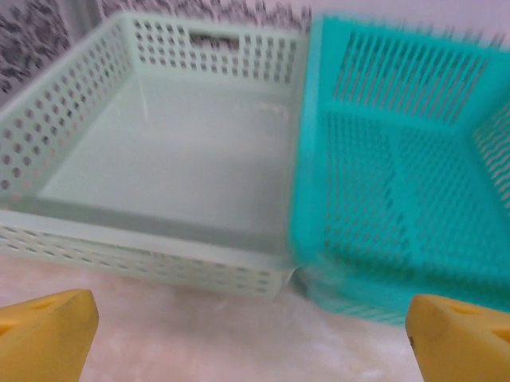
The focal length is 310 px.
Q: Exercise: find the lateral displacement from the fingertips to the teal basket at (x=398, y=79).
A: 184 millimetres right
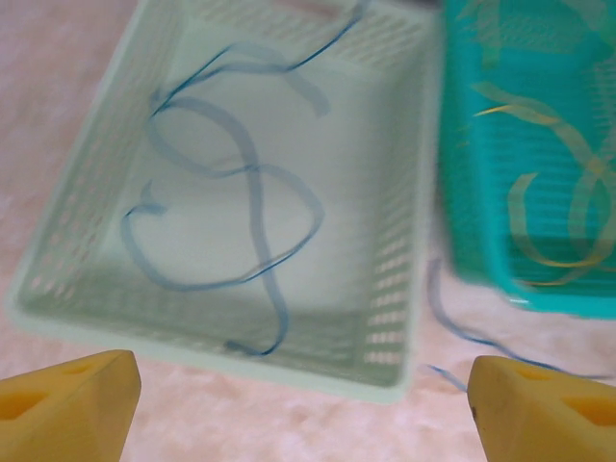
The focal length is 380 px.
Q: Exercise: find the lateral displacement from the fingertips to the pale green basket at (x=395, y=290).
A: 68 millimetres right
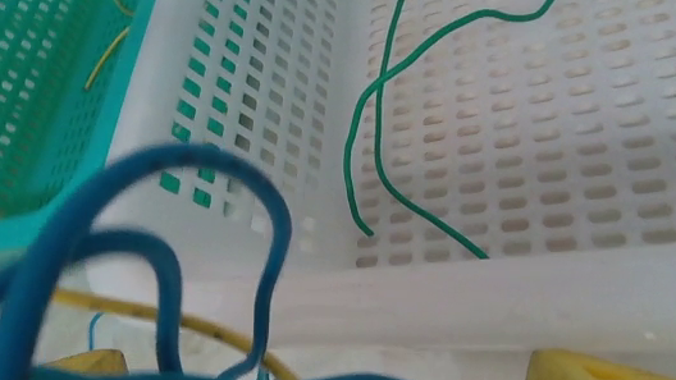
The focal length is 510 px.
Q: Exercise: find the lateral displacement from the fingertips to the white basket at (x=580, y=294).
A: 42 millimetres right
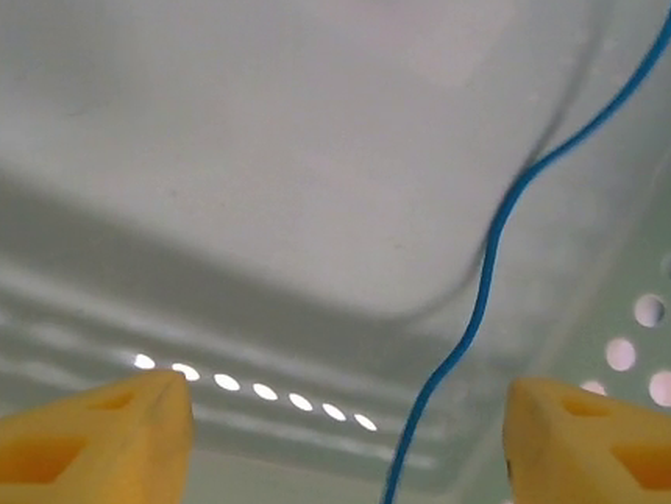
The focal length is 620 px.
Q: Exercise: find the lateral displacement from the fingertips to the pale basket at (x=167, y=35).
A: 36 millimetres left
